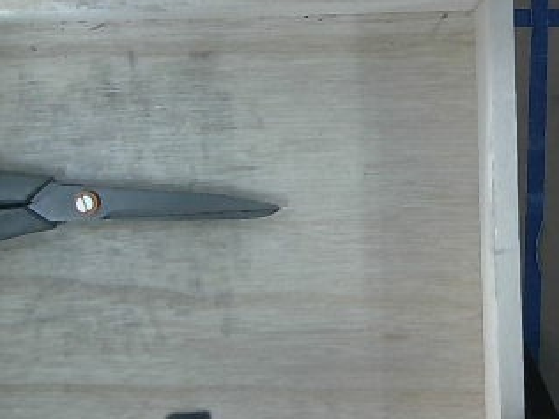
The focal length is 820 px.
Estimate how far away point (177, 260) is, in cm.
35.0
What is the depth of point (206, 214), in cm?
34.7
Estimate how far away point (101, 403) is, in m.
0.35
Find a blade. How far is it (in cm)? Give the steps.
Pixel: (61, 202)
Opposite edges: (34, 201), (264, 216)
Size in pixels = sqrt((264 - 34)^2 + (216 - 201)^2) = 230 px
Real size: about 9.5 cm
Depth = focal length * real size / size in pixels = 820 * 9.5 / 230 = 33.9 cm
